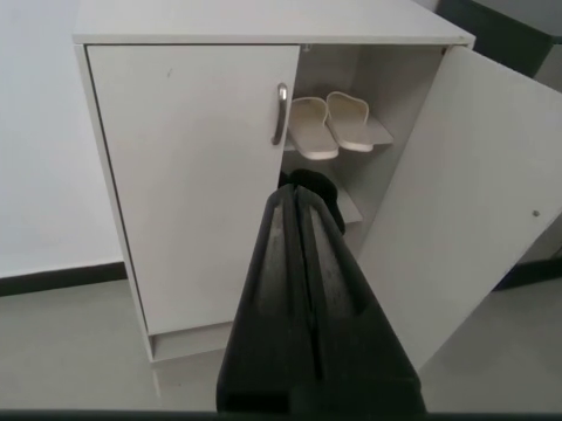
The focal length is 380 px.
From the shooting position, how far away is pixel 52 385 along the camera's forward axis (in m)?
0.82

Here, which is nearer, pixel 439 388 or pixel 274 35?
pixel 274 35

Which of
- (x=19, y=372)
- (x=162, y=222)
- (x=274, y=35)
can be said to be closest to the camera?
(x=274, y=35)

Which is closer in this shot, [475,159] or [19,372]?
[475,159]

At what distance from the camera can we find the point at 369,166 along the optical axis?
31.37 inches

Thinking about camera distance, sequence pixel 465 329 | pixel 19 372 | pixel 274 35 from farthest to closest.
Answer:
1. pixel 465 329
2. pixel 19 372
3. pixel 274 35

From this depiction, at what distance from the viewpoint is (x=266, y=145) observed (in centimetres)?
53.2

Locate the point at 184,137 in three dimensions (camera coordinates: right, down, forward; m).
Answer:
(-0.122, -0.092, 0.478)

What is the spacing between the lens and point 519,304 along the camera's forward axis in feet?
3.83

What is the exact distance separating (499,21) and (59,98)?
2.514 feet

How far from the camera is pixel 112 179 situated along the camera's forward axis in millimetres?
479

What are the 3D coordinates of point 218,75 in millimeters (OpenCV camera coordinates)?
(-73, -156, 439)

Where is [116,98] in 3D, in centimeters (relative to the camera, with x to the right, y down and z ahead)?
(-18.1, -12.3, 41.3)

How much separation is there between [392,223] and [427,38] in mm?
359

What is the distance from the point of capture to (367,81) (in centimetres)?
77.9

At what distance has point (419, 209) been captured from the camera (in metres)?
0.69

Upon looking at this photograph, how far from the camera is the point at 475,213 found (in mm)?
587

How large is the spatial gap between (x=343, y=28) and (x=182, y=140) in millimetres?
245

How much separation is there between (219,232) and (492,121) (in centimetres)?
42.5

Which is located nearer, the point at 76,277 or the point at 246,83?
the point at 246,83

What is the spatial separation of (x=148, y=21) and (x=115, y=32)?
0.05m

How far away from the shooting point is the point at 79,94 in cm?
66.7

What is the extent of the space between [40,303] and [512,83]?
3.527ft
